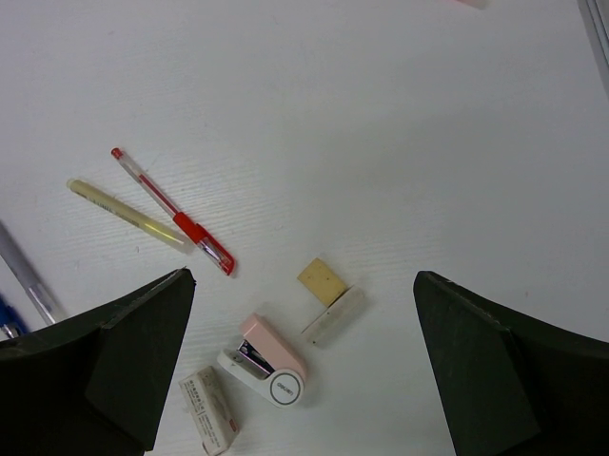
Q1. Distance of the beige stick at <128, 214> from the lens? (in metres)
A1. About 0.302 metres

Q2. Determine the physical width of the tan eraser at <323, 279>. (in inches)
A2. About 0.9 inches

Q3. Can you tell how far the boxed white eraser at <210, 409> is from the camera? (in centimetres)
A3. About 25.1 centimetres

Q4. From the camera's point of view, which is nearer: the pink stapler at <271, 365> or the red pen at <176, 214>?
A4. The pink stapler

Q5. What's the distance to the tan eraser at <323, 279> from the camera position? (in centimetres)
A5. About 27.8 centimetres

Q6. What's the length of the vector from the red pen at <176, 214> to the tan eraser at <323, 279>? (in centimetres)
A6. About 12.8 centimetres

